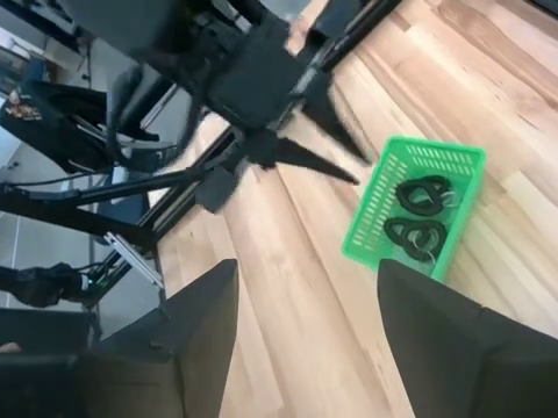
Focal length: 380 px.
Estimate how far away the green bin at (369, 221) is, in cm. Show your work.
Real size ≈ 11.6 cm
Edges: (366, 185), (465, 225)
Apparent size = √((465 − 366)² + (225 − 185)²) = 107 px
Distance = focal length × real size ÷ apparent size = 380 × 11.6 ÷ 107 = 41.2 cm
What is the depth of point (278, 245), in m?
0.588
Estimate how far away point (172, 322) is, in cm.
6.7
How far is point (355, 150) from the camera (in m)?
0.296
